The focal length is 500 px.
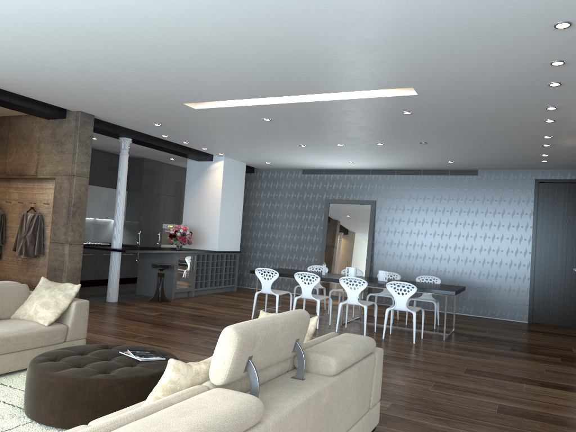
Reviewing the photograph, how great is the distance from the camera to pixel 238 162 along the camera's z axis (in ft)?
37.4

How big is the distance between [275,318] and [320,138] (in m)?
6.01

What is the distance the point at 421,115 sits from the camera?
6310mm

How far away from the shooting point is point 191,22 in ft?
13.1

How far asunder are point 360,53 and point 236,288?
26.6 ft

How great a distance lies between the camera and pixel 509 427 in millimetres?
3839

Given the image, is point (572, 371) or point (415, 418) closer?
point (415, 418)

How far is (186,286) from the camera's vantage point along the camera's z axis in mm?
9949

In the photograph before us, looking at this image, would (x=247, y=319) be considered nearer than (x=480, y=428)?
No

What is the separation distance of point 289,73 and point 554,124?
3.61 m

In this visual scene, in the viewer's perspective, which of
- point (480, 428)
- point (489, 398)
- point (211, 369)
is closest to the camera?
point (211, 369)

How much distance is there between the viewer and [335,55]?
4477 millimetres

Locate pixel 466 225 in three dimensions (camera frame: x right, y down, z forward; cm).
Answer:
(369, 19, 1030)

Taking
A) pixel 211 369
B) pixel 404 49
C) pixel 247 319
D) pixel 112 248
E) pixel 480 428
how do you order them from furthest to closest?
pixel 112 248 → pixel 247 319 → pixel 404 49 → pixel 480 428 → pixel 211 369

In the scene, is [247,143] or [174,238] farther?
[174,238]

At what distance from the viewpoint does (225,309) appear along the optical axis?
8.74m

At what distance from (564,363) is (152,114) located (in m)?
6.48

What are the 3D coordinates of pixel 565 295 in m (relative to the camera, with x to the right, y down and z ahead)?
(5.29, 1.52, 9.52)

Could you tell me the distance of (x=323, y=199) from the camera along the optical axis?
38.5 ft

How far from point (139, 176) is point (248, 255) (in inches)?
128

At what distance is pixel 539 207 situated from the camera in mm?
9817

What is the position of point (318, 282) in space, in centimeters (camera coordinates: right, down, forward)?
(45, 99, 750)

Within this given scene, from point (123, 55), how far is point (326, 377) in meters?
3.72
